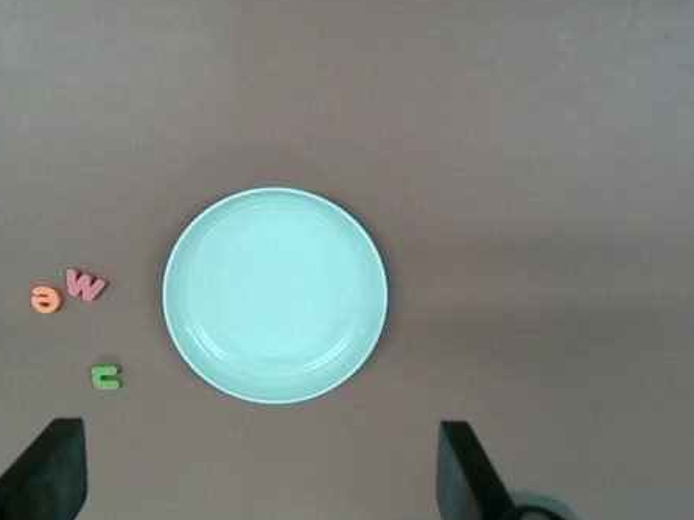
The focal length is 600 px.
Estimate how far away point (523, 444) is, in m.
0.58
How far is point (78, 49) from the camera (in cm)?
52.7
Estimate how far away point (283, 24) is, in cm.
52.3
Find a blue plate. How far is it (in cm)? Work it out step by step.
Position in the image: (274, 291)
Edges: (164, 295), (386, 295)
Size in the image = 386 - 164 = 222 px
Physical size ≈ 19.9 cm
Depth = focal length × physical size / size in the image = 600 × 19.9 / 222 = 53.8 cm
